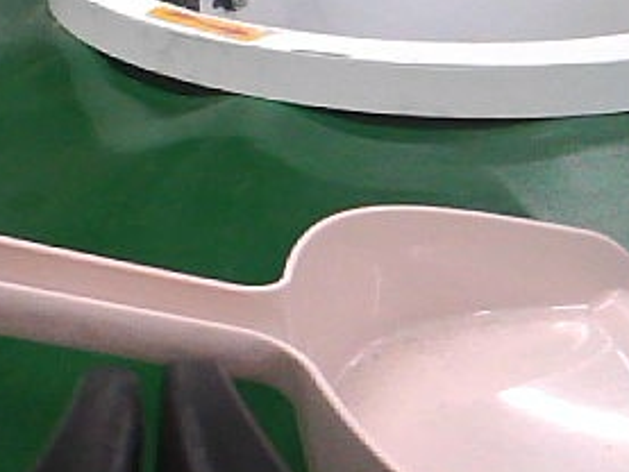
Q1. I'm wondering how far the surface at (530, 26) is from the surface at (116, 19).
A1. About 56.3 cm.

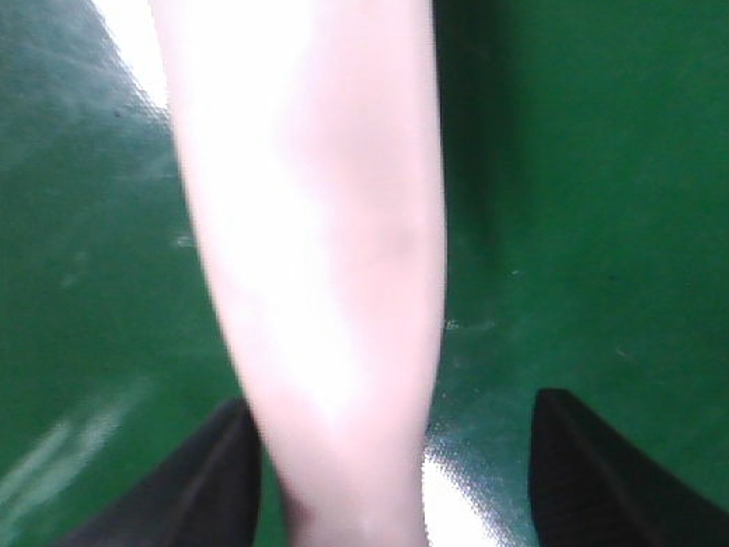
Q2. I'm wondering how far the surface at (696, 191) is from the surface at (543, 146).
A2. About 3.9 cm.

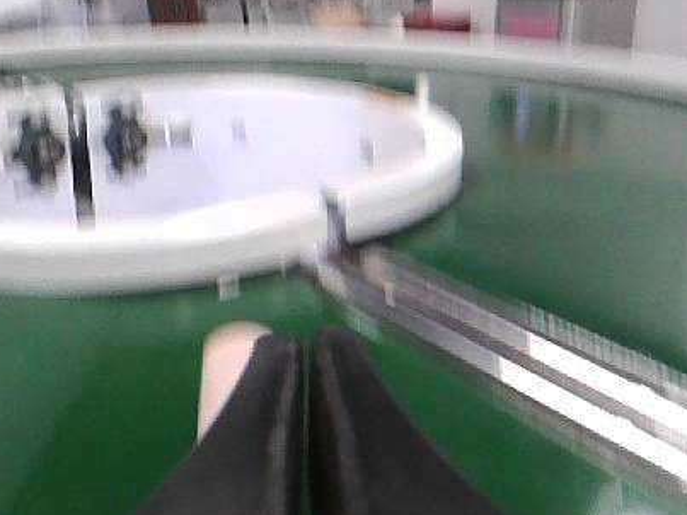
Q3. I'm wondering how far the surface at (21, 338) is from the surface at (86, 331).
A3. About 4.1 cm.

